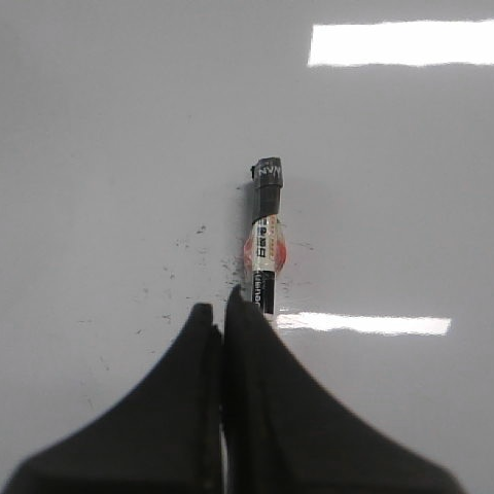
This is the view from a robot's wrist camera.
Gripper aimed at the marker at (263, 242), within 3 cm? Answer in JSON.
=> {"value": false}
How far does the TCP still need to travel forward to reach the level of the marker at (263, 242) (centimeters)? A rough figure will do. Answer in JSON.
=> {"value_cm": 21}
